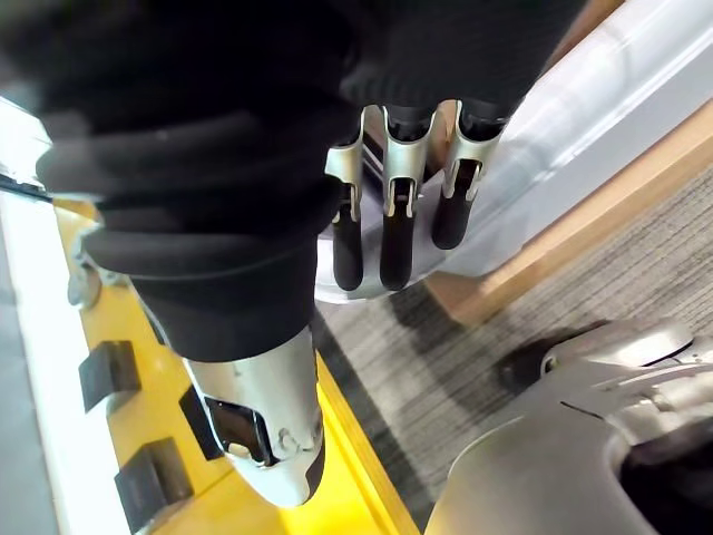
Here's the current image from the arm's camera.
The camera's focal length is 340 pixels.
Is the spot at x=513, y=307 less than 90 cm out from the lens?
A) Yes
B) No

A) Yes

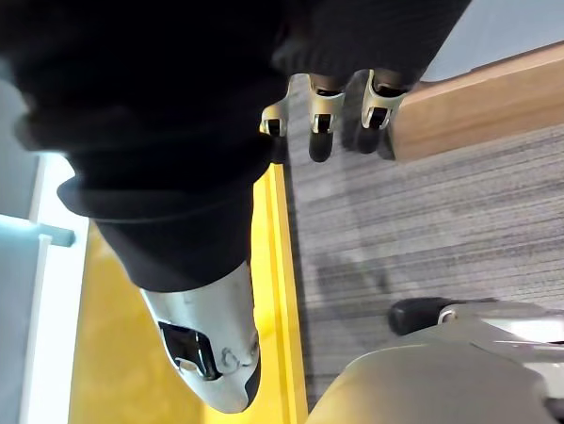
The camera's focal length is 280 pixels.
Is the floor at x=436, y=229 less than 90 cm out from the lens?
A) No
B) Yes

B) Yes

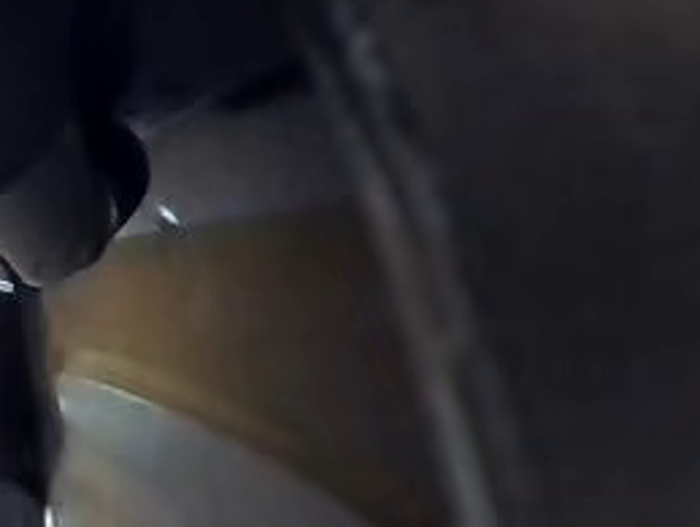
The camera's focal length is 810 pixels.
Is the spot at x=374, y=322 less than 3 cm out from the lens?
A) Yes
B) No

B) No

